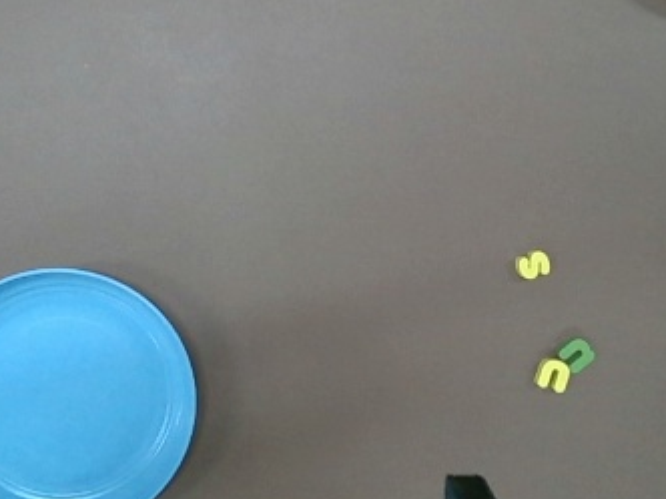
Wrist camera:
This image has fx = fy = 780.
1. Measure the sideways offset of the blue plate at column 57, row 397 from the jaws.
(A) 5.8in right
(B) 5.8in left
B
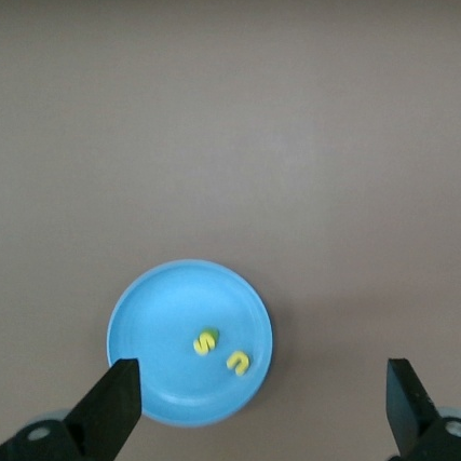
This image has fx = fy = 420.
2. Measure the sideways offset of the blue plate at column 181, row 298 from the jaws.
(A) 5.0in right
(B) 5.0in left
B
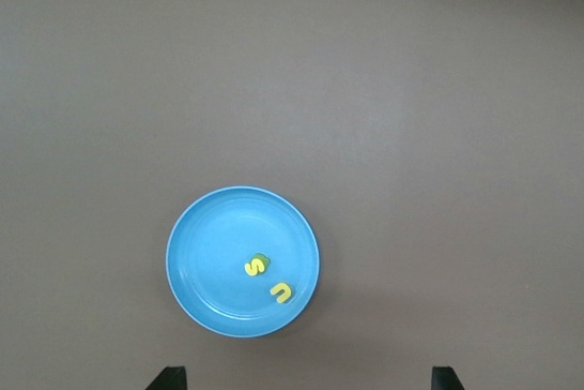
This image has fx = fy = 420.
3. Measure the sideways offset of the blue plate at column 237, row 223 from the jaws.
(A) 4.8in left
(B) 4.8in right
A
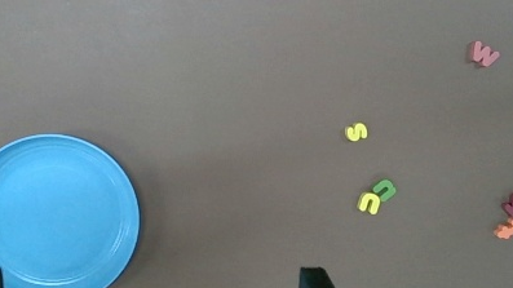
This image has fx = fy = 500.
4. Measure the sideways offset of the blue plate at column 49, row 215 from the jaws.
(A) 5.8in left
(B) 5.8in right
A
